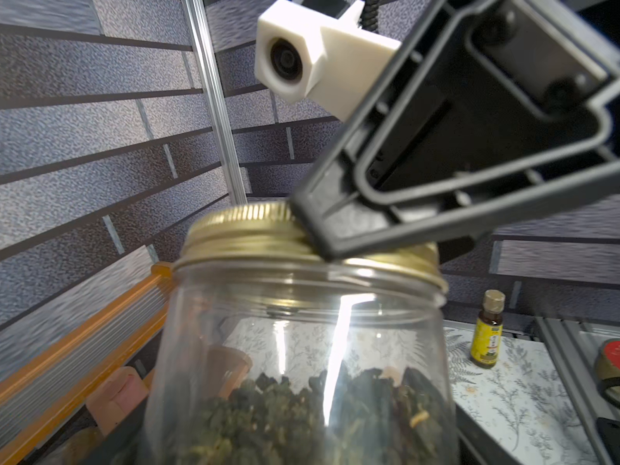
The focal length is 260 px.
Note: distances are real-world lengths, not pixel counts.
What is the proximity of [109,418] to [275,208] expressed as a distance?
317mm

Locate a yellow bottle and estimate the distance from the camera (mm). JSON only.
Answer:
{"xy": [486, 329], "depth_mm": 505}

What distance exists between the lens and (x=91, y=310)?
16.85 inches

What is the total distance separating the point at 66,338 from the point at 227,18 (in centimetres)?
64.0

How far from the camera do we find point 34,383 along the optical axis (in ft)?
0.808

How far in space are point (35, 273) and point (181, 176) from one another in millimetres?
311

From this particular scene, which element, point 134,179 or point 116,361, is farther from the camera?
point 134,179

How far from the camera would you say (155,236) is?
0.536 meters

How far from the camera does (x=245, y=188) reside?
2.471ft

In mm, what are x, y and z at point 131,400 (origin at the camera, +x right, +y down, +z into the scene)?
(-181, 160, 253)

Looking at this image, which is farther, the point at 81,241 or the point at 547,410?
the point at 547,410

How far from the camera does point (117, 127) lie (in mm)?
455

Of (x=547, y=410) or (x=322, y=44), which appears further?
(x=547, y=410)

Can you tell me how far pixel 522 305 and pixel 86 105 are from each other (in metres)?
0.951

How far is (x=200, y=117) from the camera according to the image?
633mm

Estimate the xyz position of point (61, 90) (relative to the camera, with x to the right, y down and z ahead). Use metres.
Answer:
(-0.384, -0.206, 0.375)

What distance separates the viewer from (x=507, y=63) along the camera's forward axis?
6.2 cm

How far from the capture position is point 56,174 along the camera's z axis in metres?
0.374
